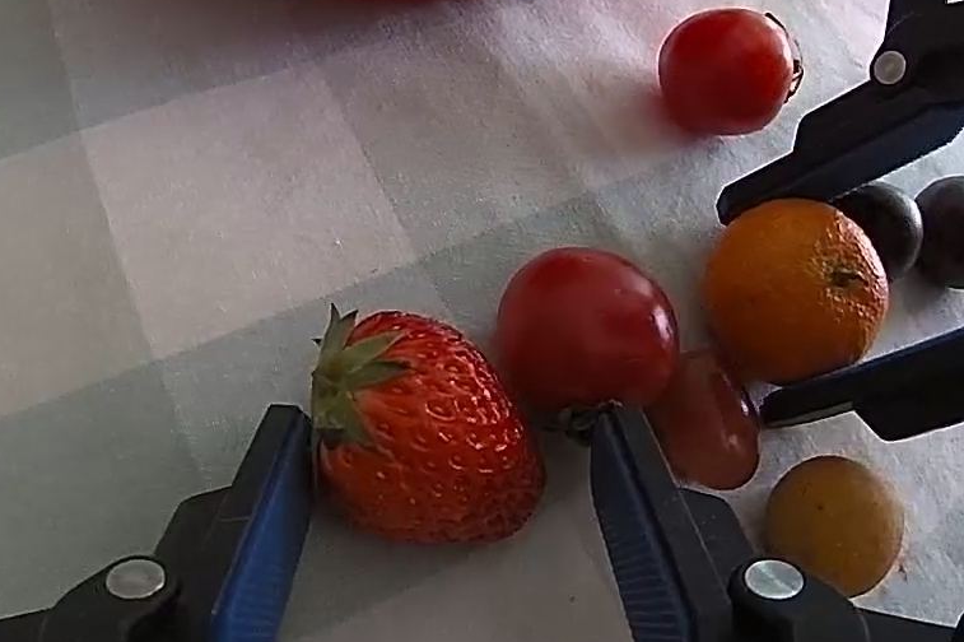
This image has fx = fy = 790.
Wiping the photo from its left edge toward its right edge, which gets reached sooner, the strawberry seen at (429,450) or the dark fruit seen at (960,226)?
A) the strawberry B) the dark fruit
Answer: A) the strawberry
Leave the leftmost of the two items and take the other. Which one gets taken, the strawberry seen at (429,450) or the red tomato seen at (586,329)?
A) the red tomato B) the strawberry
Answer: A) the red tomato
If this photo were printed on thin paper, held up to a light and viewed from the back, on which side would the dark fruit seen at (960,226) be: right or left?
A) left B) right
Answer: A) left
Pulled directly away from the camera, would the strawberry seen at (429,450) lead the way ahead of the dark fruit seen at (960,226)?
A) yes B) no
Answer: B) no
